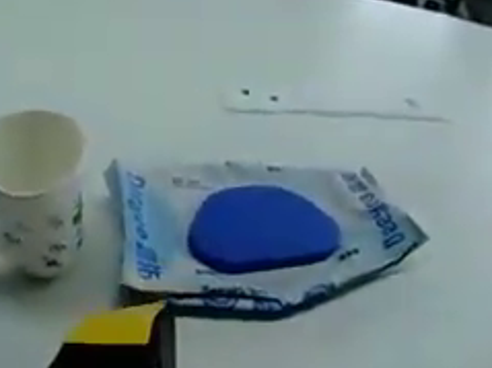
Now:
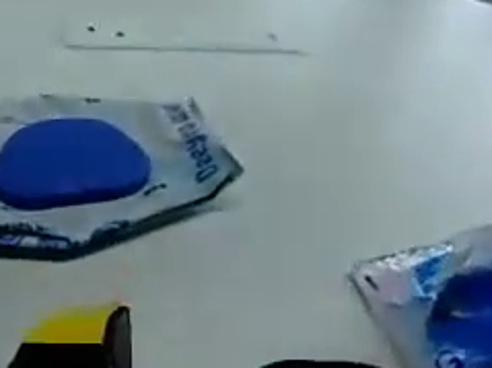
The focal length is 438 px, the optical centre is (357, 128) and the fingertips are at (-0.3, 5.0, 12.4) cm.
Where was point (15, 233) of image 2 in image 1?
[229, 296]
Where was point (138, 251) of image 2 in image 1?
[339, 310]
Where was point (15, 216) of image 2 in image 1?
[224, 280]
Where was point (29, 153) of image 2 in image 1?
[225, 219]
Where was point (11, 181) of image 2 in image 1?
[212, 247]
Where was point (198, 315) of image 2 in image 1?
[399, 363]
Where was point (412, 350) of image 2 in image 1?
out of view
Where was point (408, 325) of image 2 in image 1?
out of view
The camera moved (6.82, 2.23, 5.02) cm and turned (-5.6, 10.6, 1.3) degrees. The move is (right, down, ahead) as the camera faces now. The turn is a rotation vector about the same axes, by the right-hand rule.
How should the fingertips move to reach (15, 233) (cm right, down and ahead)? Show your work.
In image 1: (229, 296)
Lens distortion: too large to triangulate
Estimated depth ~ 17.8 cm
Right of the camera ~ -18.6 cm
Down from the camera ~ 5.7 cm
From the fingertips = (right, down, depth) - fingertips = (-18.6, 5.7, 17.8) - (-0.3, 5.0, 12.4) = (-18.3, 0.7, 5.4) cm
If I closed now, would that point be between the fingertips? no
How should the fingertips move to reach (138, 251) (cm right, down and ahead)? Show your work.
In image 1: (339, 310)
Lens distortion: too large to triangulate
Estimated depth ~ 22.3 cm
Right of the camera ~ -12.6 cm
Down from the camera ~ 7.1 cm
From the fingertips = (right, down, depth) - fingertips = (-12.6, 7.1, 22.3) - (-0.3, 5.0, 12.4) = (-12.3, 2.1, 9.9) cm
If I closed now, would that point be between the fingertips? no
